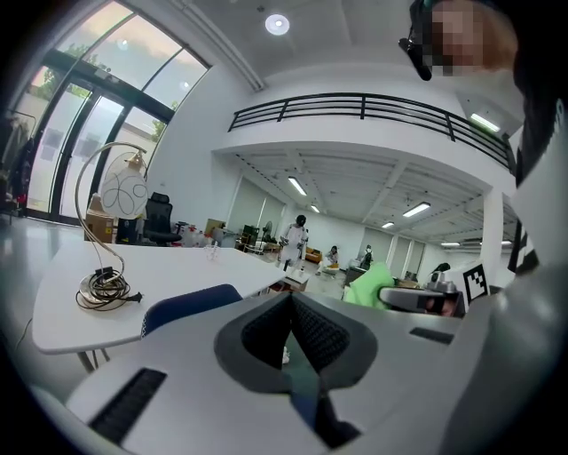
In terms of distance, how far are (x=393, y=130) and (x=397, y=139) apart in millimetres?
153

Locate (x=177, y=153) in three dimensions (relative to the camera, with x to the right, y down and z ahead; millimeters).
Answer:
(-2252, -1505, 2111)

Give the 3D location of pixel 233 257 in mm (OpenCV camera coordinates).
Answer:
(-394, 236, 958)

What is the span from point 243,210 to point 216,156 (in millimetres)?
1839

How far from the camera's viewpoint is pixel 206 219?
3140 millimetres

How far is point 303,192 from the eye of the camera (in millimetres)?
3993

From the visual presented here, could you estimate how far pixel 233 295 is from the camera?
405 mm

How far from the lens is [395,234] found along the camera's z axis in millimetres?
4481

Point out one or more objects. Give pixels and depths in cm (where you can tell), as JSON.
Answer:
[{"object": "cable", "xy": [102, 289]}, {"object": "cloth", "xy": [377, 285], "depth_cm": 18.4}, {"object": "table", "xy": [58, 298]}]

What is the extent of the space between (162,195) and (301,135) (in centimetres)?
255.8

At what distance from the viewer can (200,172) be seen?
269.0cm

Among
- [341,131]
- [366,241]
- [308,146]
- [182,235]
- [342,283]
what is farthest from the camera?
[366,241]

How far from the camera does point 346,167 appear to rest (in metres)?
2.490

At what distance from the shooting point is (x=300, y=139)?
1.803m

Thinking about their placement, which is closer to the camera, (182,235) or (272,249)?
(182,235)

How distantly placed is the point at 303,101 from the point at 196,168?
2.695m

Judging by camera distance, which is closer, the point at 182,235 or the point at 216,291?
the point at 216,291

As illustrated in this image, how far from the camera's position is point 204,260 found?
0.703 meters
